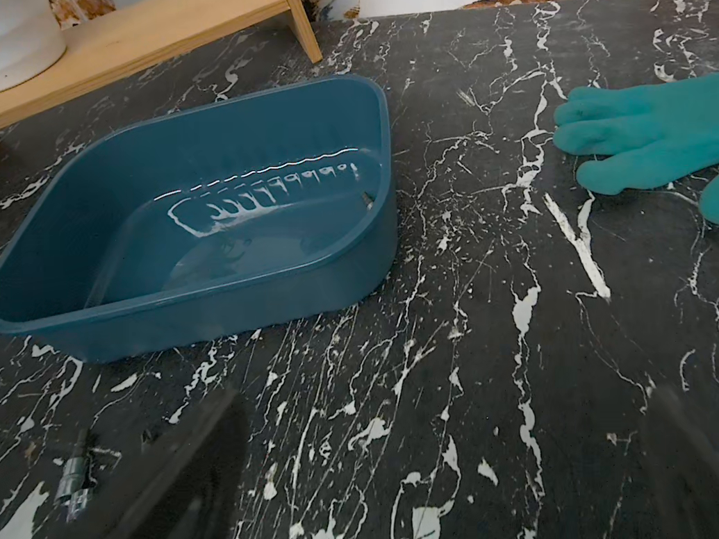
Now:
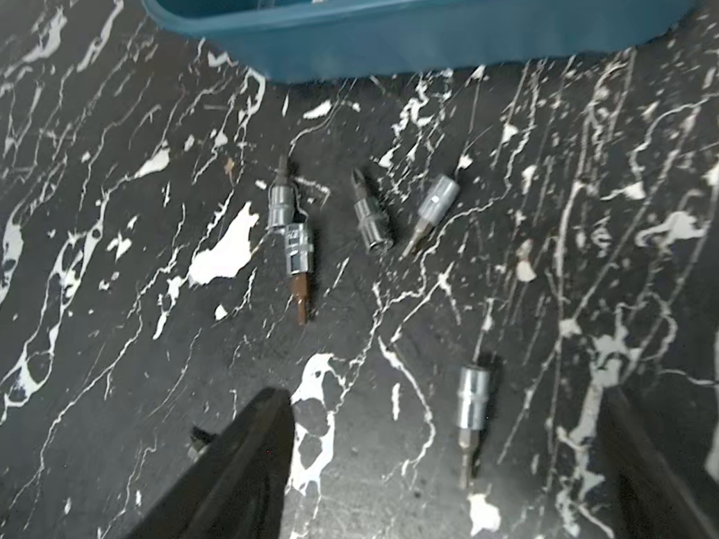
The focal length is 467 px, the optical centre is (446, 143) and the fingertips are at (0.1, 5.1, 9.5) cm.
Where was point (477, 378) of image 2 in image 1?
out of view
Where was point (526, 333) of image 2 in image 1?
out of view
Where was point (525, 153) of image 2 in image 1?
[281, 393]
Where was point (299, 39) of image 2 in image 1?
[115, 327]
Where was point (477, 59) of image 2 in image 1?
[254, 325]
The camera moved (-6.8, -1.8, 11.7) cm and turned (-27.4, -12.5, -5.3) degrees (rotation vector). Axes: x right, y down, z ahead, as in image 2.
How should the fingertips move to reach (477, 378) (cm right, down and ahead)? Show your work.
In image 1: out of view, so can't triangulate
Depth by eye ≈ 15.8 cm
Right of the camera ≈ 1.1 cm
Down from the camera ≈ 7.4 cm
Offset = (right, down, depth) - fingertips = (1.1, 7.4, 15.8) - (0.1, 5.1, 9.5) = (1.0, 2.3, 6.3) cm
Is that point where the fingertips would close? no
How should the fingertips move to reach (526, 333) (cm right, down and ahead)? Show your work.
In image 1: out of view, so can't triangulate
Depth by eye ≈ 16.7 cm
Right of the camera ≈ 2.9 cm
Down from the camera ≈ 6.3 cm
Offset = (right, down, depth) - fingertips = (2.9, 6.3, 16.7) - (0.1, 5.1, 9.5) = (2.8, 1.2, 7.2) cm
Is that point where the fingertips would close? no
